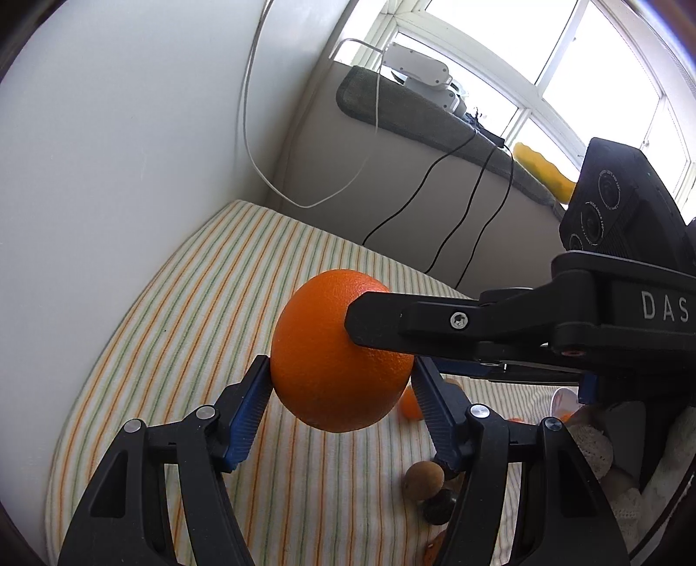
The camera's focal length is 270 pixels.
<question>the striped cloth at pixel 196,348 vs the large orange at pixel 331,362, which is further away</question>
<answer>striped cloth</answer>
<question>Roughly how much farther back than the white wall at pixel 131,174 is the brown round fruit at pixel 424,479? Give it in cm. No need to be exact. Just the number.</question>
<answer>3</answer>
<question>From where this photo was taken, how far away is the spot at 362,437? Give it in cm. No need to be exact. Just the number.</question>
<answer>15</answer>
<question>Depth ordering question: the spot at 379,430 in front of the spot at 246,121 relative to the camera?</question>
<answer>yep</answer>
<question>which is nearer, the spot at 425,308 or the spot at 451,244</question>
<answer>spot at 425,308</answer>
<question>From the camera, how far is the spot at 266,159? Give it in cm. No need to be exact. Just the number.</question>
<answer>32</answer>
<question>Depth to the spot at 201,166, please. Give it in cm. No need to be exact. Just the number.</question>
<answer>17</answer>
